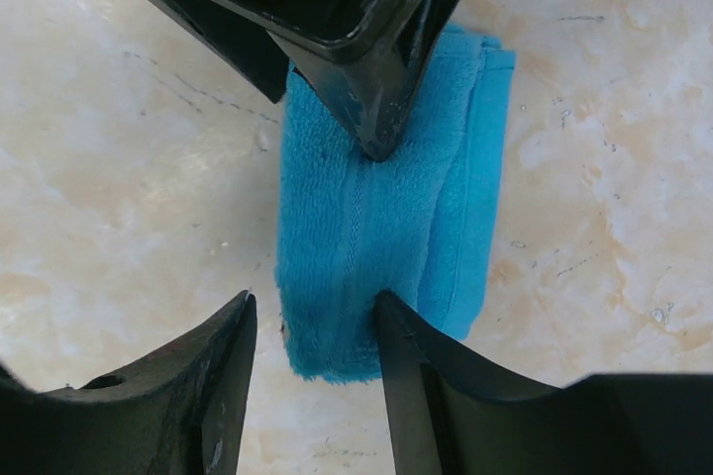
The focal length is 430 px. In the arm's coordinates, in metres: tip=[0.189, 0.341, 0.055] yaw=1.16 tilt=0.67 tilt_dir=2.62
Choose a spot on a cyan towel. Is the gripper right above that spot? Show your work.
Cyan towel: at (375, 228)
Where the gripper would land: (318, 298)
Gap right in the picture ~ 0.020 m
Gap up in the picture ~ 0.025 m
Picture right, in the arm's axes = (cos(yaw), sin(yaw)) = (cos(1.16), sin(1.16)) = (0.399, 0.917)
Picture up, in the arm's axes = (-sin(yaw), cos(yaw)) = (-0.917, 0.399)
Move = gap right * picture right + gap up * picture up = 0.020 * (0.399, 0.917) + 0.025 * (-0.917, 0.399) = (-0.015, 0.028) m
Goal = tip + move = (0.189, 0.341) + (-0.015, 0.028) = (0.174, 0.369) m
Length of the move = sqrt((-0.015)**2 + 0.028**2) = 0.032 m
Lined up (within 0.02 m)? 0.032 >= 0.02, so no
